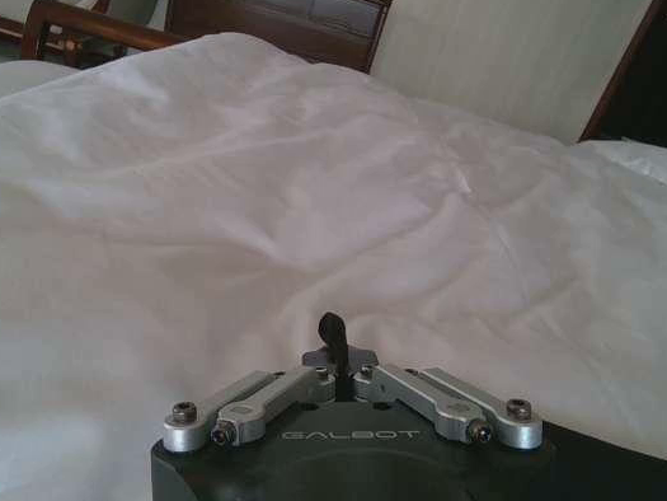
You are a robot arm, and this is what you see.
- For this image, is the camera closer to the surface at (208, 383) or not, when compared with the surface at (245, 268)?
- Yes
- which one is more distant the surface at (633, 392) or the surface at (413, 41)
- The surface at (413, 41) lies farther out.
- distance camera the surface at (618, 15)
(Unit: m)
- Close to 3.16 m.
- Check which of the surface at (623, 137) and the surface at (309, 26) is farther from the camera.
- The surface at (623, 137), by depth.
